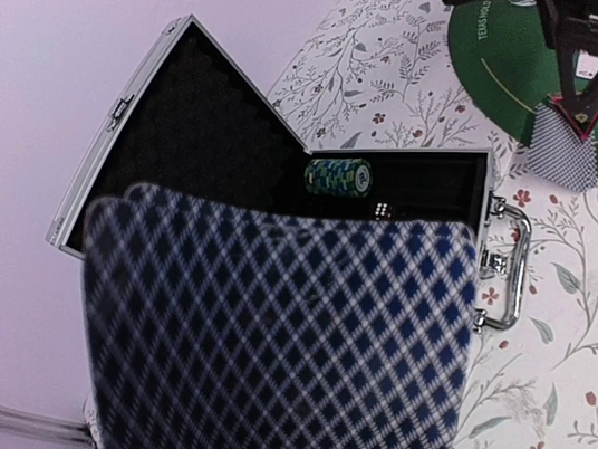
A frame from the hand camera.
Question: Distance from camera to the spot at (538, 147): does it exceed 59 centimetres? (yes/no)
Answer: no

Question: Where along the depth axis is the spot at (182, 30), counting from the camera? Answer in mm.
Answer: 261 millimetres

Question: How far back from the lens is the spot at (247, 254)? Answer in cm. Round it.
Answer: 5 centimetres

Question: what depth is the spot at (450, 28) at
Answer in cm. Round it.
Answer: 43 centimetres

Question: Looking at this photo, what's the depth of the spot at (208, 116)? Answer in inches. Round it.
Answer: 12 inches

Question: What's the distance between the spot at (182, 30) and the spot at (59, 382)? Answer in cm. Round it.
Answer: 55 centimetres

